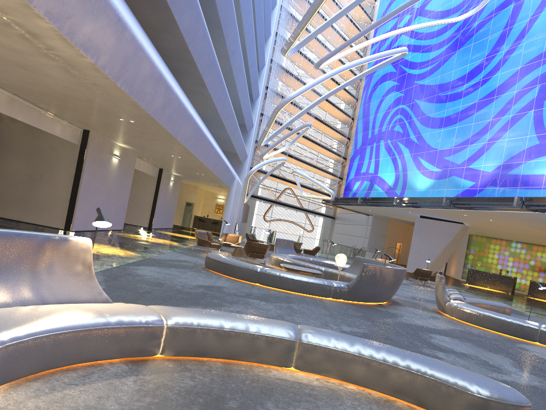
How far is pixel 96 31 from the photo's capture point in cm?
703

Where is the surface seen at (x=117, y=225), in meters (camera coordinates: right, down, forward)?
(-6.70, 0.17, 20.30)

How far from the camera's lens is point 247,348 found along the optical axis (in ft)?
15.5

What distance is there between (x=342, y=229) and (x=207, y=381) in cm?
5273

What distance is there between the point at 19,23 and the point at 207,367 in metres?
5.18

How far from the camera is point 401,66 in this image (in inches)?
1424

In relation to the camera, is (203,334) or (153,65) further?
(153,65)

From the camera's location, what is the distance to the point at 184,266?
39.3ft

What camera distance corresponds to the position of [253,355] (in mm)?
4760

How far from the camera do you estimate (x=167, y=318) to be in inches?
177

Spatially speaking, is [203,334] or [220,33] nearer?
[203,334]

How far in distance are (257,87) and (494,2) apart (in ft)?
55.5

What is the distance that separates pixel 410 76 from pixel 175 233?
2074 cm

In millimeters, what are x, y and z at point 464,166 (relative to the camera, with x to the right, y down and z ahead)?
(11000, -3123, 27194)

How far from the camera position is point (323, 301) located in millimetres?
10503

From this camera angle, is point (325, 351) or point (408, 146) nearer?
point (325, 351)

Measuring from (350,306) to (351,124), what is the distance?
54467 mm

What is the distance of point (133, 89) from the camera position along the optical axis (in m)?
9.39

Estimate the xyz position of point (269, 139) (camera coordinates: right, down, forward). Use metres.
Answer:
(-0.25, -5.04, 29.06)

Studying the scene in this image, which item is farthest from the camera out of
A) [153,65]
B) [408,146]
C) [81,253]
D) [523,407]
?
[408,146]

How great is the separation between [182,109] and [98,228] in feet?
25.0

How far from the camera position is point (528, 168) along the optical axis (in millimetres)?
22783

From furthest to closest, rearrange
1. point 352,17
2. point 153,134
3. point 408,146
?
1. point 352,17
2. point 408,146
3. point 153,134
